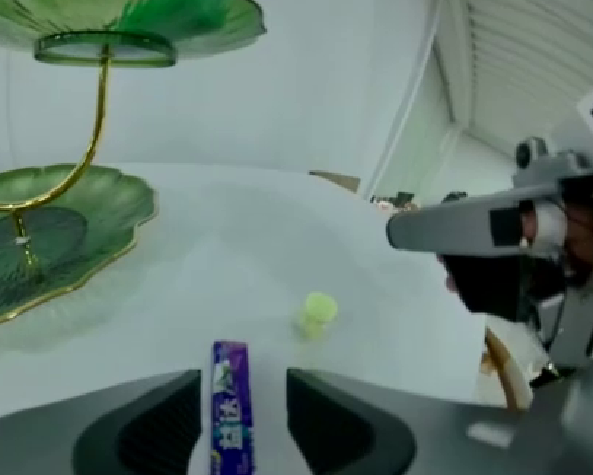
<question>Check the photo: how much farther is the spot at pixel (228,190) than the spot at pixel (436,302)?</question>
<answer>About 7.6cm.</answer>
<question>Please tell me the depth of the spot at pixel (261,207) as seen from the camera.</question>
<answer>The camera is 34.9cm from the spot at pixel (261,207).</answer>
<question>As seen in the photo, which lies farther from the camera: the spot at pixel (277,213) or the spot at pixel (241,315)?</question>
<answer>It would be the spot at pixel (277,213).</answer>
